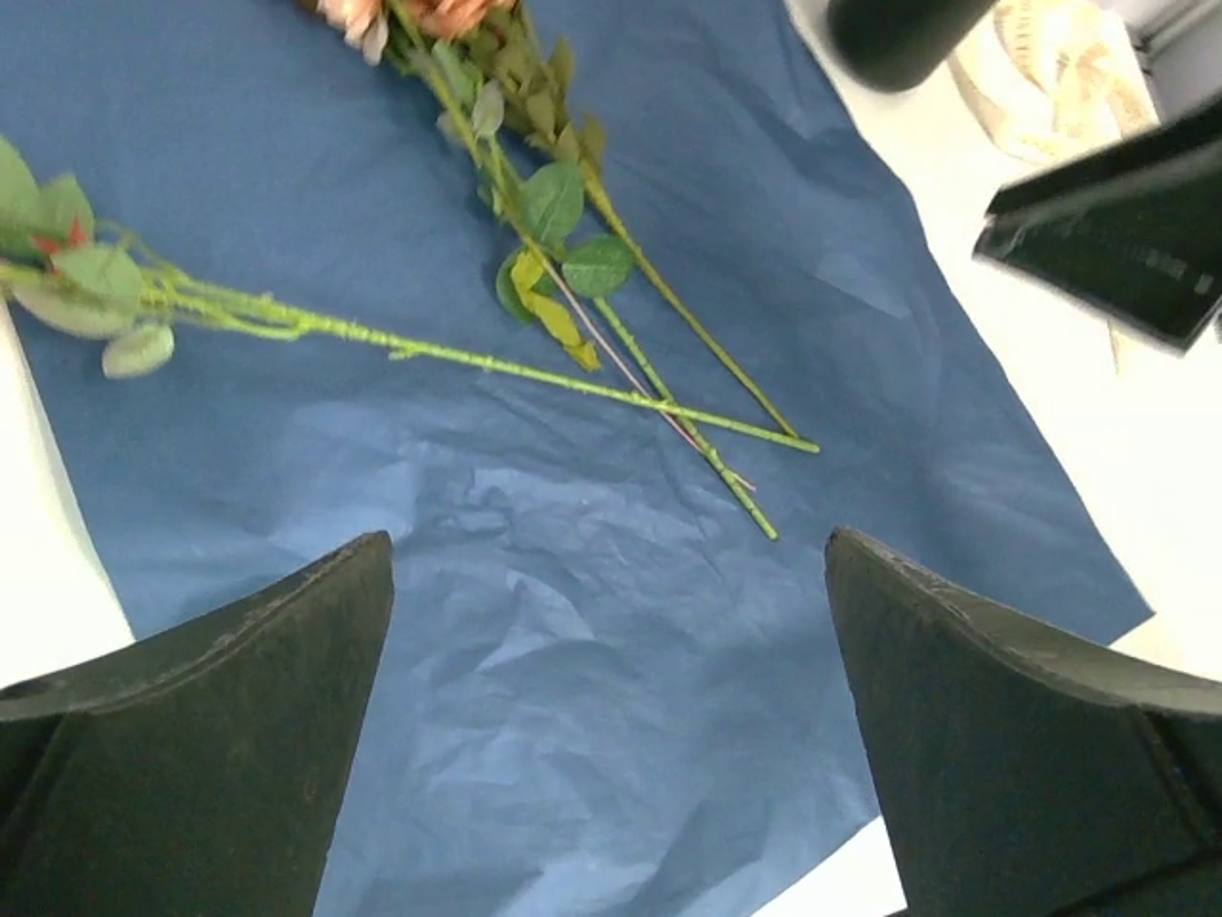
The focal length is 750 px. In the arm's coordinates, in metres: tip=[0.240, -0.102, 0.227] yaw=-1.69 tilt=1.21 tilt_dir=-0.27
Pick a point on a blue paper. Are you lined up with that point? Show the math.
Blue paper: at (613, 730)
Where the gripper would land if lowered vertically: (441, 632)
Gap right in the image ≈ 0.084 m
Gap up in the image ≈ -0.044 m
Image right, in the arm's axes = (cos(yaw), sin(yaw)) = (cos(-1.69), sin(-1.69)) = (-0.119, -0.993)
Image up, in the arm's axes = (-sin(yaw), cos(yaw)) = (0.993, -0.119)
Move = gap right * image right + gap up * image up = 0.084 * (-0.119, -0.993) + (-0.044) * (0.993, -0.119) = (-0.054, -0.078) m
Target = tip + move = (0.240, -0.102) + (-0.054, -0.078) = (0.186, -0.180) m
Distance to move = sqrt((-0.054)^2 + (-0.078)^2) = 0.095 m
Lined up (within 0.02 m)? 0.095 >= 0.02, so no
